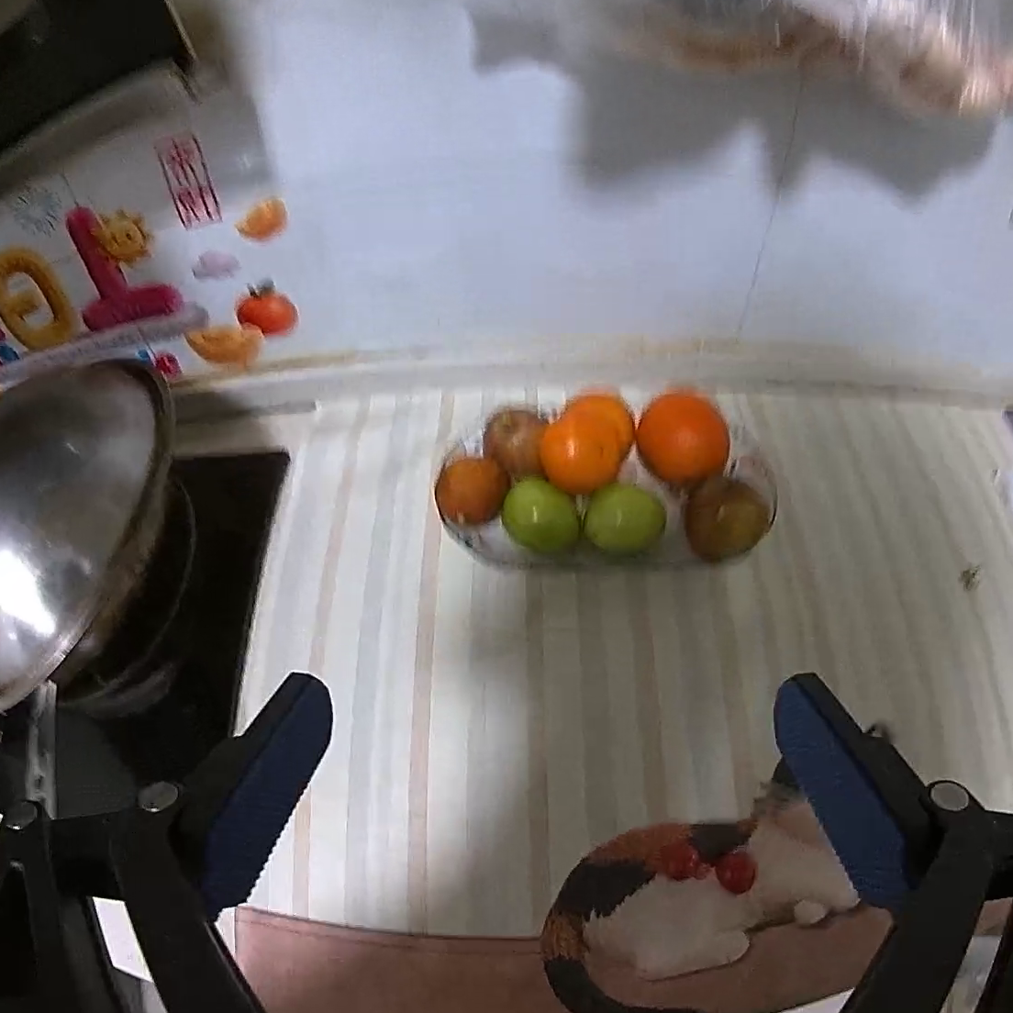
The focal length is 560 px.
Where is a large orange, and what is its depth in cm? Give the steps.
Position in the image: (681, 428)
Edge pixels: (639, 455), (723, 420)
Span in pixels = sqrt((723 - 639)^2 + (455 - 420)^2) = 91 px
Real span ≈ 7.3 cm
Distance from the camera = focal length * real span / span in pixels = 560 * 7.3 / 91 = 44.9 cm
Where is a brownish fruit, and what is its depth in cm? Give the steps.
Position in the image: (727, 516)
Edge pixels: (713, 478), (738, 555)
Span in pixels = sqrt((738 - 713)^2 + (555 - 478)^2) = 81 px
Real span ≈ 5.9 cm
Distance from the camera = focal length * real span / span in pixels = 560 * 5.9 / 81 = 40.8 cm
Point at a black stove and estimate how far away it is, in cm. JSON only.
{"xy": [105, 756], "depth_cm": 32.7}
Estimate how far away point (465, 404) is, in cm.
53.2
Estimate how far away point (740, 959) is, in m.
0.27
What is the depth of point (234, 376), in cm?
50.5
